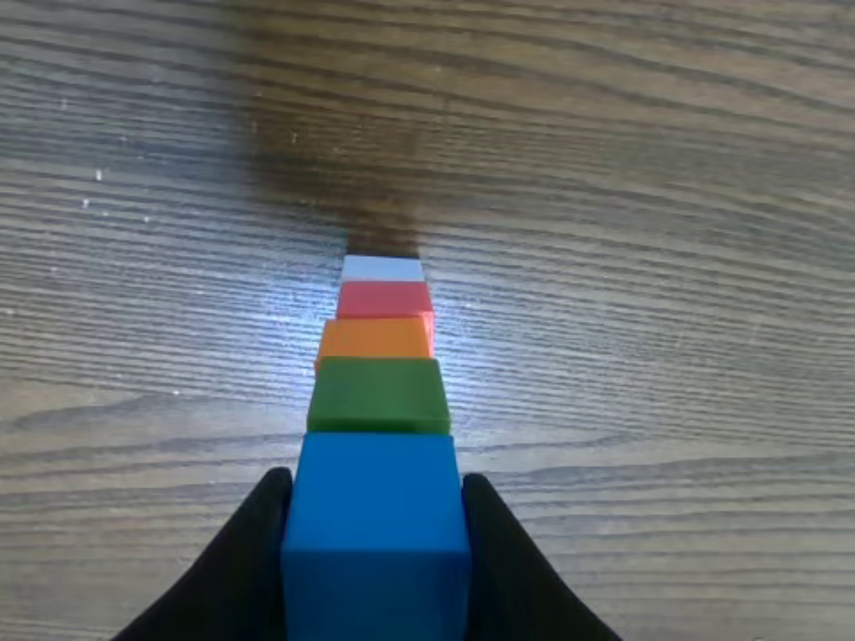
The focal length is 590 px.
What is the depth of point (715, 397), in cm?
21.8
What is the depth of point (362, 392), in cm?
10.9
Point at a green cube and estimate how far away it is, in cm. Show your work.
Location: (378, 394)
Edge pixels: (314, 394), (444, 396)
Size in pixels = √((444 - 314)² + (396 - 394)²) = 130 px
Real size ≈ 2.4 cm
Depth = focal length · real size / size in pixels = 590 · 2.4 / 130 = 10.9 cm
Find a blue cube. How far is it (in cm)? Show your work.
Location: (373, 549)
Edge pixels: (285, 536), (465, 536)
Size in pixels = 465 - 285 = 180 px
Real size ≈ 2.4 cm
Depth = focal length · real size / size in pixels = 590 · 2.4 / 180 = 7.9 cm
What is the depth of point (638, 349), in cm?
21.2
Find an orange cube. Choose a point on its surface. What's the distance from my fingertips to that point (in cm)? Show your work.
Where the fingertips would meet: pixel (374, 506), depth ≈ 9.9 cm
Orange cube: pixel (389, 337), depth ≈ 13.1 cm
Forward = object depth - fingertip depth = 13.1 - 9.9 = 3.2 cm
Right of the fingertips ≈ 0.3 cm
Down from the fingertips ≈ -2.8 cm
Straight-line distance = √(forward² + right² + down²) = √(3.2² + 0.3² + (-2.8)²) = 4.3 cm
